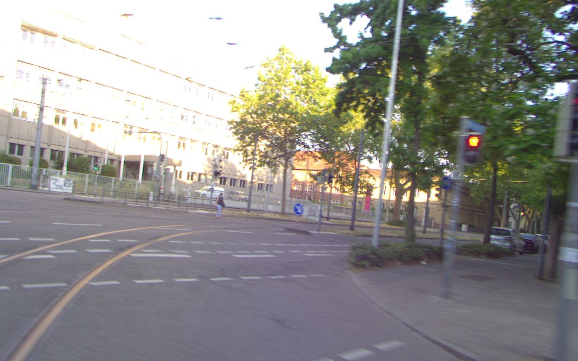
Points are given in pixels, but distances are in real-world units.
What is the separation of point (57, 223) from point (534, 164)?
579 inches

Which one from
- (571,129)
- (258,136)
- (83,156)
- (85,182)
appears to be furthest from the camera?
(83,156)

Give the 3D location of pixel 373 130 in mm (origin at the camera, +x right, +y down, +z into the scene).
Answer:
(3413, -1944, 16547)

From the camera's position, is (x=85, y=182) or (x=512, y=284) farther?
(x=85, y=182)

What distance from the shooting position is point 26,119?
176ft

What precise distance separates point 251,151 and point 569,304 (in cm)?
3249

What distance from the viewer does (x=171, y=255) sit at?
9.38 meters

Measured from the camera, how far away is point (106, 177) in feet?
146

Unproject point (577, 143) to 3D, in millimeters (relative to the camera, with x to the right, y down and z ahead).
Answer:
(3127, -382, 4520)

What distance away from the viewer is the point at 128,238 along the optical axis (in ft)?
37.2

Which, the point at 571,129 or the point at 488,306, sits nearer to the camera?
the point at 571,129

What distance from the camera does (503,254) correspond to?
21.1 metres

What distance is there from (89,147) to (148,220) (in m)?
41.7

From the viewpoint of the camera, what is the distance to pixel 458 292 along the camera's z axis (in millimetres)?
8953

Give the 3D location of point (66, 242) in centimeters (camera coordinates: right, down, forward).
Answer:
(-537, 144, 929)

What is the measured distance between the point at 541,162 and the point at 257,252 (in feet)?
26.2

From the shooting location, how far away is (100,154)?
2209 inches

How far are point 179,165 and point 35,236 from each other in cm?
4582

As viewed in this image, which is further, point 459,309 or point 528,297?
point 528,297

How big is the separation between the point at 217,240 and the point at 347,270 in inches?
204

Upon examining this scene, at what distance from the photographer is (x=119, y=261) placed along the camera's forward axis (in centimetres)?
793

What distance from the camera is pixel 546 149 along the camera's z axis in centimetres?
1064

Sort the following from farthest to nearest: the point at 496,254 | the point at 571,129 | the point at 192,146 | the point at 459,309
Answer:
the point at 192,146 → the point at 496,254 → the point at 459,309 → the point at 571,129
